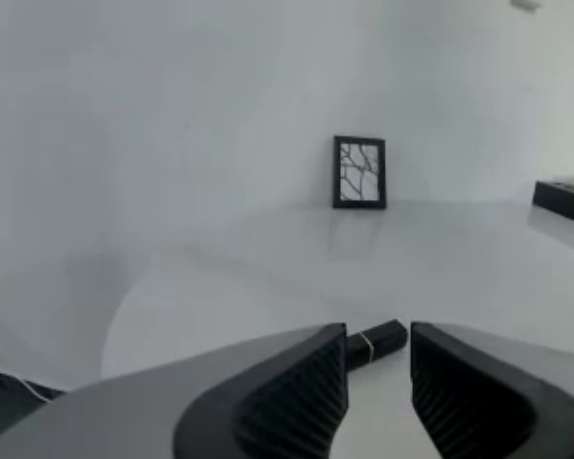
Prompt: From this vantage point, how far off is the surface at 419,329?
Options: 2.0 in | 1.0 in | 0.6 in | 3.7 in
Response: 3.7 in

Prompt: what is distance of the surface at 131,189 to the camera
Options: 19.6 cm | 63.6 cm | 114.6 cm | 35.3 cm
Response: 63.6 cm

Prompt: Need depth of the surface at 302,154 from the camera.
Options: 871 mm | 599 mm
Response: 599 mm

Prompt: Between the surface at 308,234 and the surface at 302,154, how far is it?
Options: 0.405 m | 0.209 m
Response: 0.209 m

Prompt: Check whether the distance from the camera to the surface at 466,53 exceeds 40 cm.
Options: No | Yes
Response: Yes

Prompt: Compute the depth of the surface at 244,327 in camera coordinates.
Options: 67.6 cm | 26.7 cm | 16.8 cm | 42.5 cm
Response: 26.7 cm

